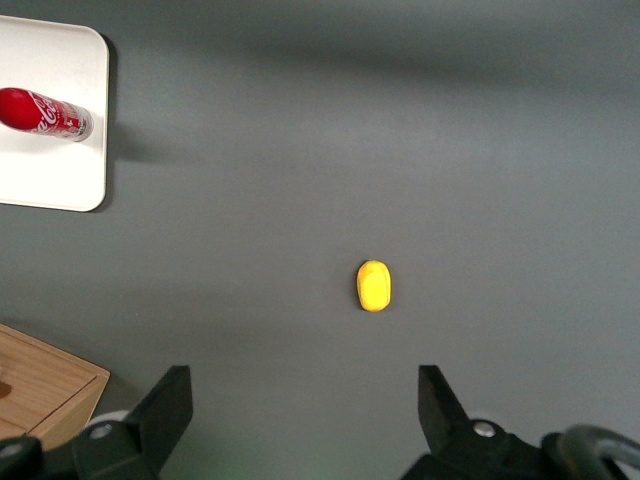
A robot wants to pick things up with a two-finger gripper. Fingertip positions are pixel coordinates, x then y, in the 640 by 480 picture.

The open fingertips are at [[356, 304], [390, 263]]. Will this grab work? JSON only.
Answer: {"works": true}

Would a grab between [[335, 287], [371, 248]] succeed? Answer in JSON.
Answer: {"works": false, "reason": "slips"}

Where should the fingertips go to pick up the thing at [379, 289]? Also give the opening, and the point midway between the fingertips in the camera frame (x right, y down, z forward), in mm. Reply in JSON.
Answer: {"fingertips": [[350, 284], [393, 282]], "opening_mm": 69, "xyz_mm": [74, 68, 610]}

